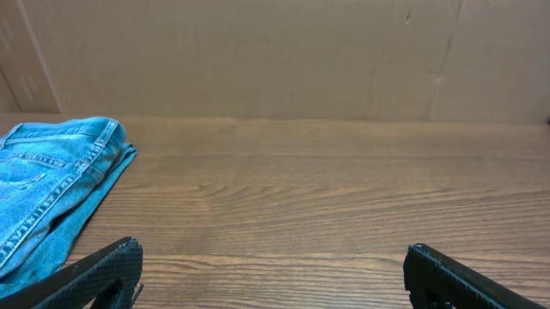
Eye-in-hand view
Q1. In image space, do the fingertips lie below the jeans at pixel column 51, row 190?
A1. Yes

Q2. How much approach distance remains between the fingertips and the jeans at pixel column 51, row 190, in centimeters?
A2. Roughly 18 cm

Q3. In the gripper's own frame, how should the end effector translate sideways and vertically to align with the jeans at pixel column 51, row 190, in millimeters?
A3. 244 mm to the left, 95 mm down

